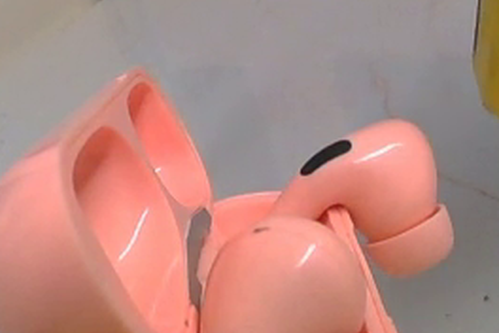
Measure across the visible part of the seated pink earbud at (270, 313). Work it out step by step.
Actual span ≈ 1.5 cm
Edges: (201, 313), (363, 313)
Apparent span = 363 − 201 = 162 px
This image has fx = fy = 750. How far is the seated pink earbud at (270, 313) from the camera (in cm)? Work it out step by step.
Depth = focal length × actual span ÷ apparent span = 750 × 1.5 ÷ 162 = 6.9 cm
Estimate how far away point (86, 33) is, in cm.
70.6
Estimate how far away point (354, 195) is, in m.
0.099
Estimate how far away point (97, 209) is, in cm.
7.1
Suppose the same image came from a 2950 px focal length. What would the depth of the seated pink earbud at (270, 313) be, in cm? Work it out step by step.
Depth = focal length × actual span ÷ apparent span = 2950 × 1.5 ÷ 162 = 27.3 cm
